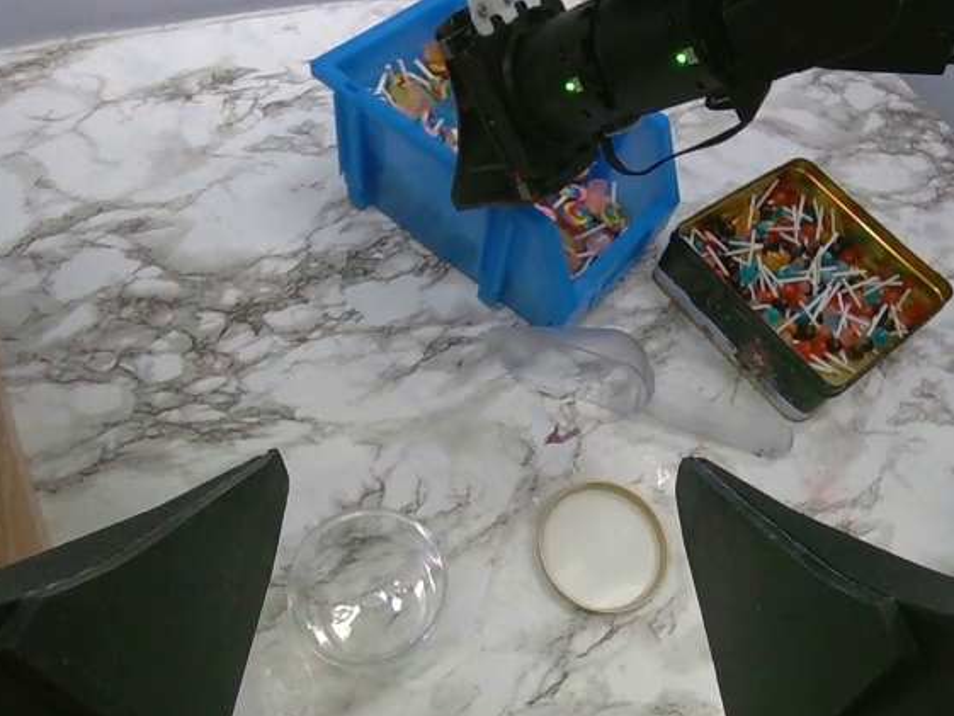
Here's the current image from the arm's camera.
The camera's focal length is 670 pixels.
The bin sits 47 cm from the camera.
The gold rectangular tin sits 51 cm from the camera.
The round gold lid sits 43 cm from the camera.
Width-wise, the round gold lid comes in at 9 cm.
